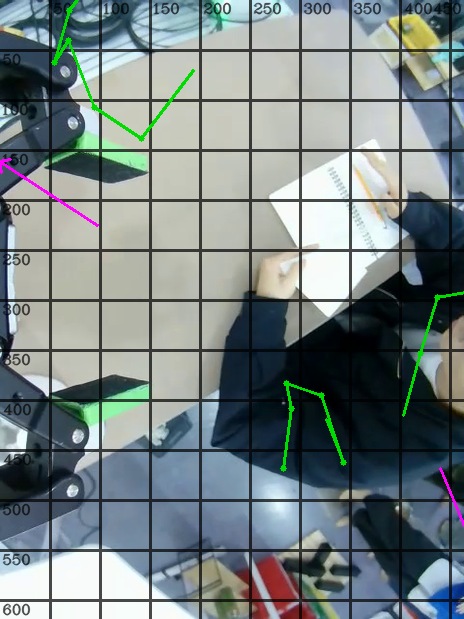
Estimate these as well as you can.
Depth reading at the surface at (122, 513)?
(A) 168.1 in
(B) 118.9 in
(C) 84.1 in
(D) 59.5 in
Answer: D
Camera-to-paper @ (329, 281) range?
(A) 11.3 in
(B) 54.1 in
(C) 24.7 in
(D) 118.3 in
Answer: C
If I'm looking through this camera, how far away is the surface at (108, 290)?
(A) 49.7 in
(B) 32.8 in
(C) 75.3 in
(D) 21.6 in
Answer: D
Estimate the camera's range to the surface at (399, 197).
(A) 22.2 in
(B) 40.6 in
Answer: A
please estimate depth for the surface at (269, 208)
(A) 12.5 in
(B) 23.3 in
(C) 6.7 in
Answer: B
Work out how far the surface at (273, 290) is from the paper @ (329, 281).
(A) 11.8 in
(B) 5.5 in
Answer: B
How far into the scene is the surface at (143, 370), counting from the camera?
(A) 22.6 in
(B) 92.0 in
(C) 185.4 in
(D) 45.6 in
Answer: A
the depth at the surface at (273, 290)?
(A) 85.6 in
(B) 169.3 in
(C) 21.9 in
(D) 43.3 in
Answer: C
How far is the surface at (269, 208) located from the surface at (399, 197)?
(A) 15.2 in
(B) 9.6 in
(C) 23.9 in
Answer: B
